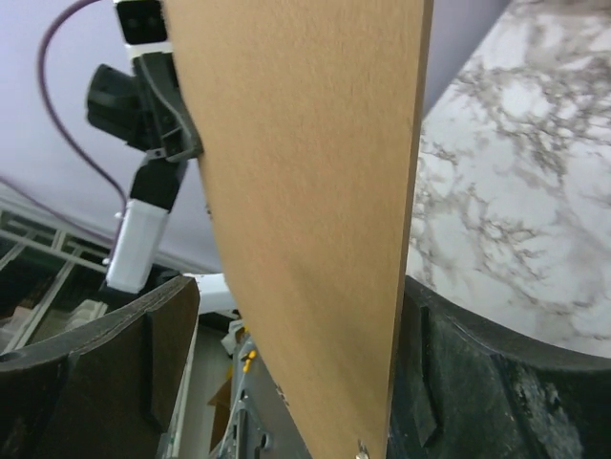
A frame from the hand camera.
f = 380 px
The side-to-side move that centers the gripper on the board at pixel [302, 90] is 0.4 cm to the right.
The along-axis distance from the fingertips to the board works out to 2.7 cm.
